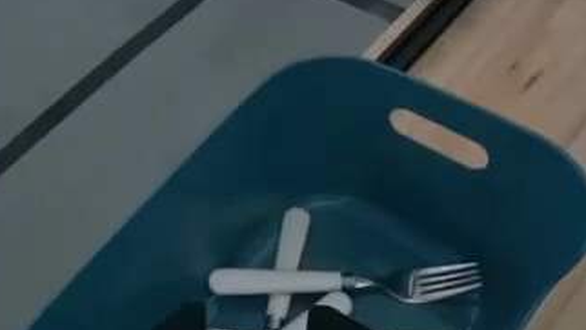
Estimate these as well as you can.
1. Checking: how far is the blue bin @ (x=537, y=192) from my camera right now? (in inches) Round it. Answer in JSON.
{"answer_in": 13}
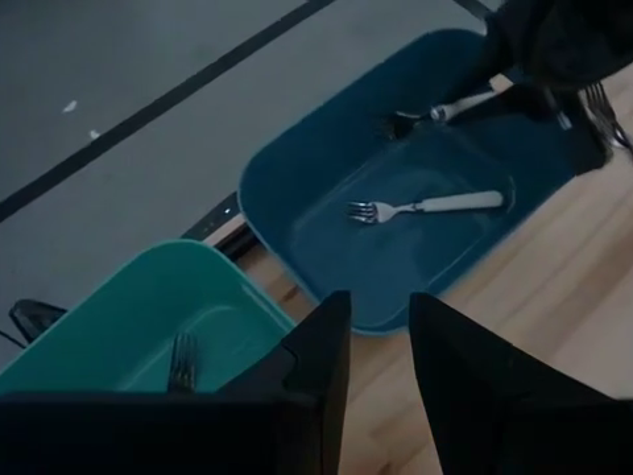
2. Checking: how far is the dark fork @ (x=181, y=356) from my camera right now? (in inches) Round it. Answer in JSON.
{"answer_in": 16}
